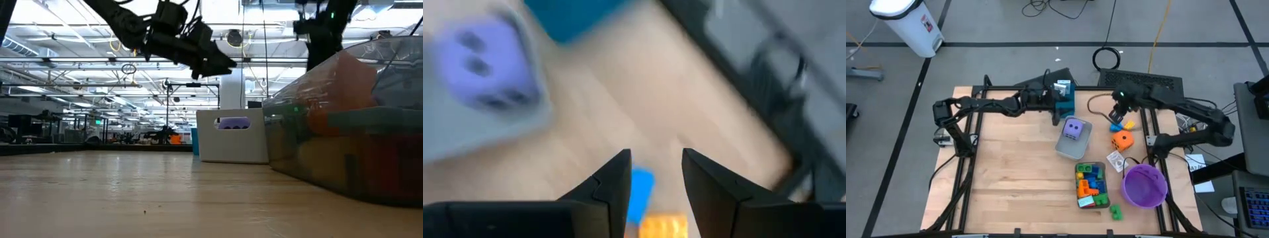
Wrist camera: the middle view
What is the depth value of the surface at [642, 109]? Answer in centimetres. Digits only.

31.8

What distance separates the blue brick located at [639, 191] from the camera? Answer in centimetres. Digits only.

26.4

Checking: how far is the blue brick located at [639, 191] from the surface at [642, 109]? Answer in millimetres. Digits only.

118

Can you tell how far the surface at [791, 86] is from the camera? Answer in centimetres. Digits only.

35.0

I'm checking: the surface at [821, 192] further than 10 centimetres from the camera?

Yes

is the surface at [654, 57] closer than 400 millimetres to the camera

Yes

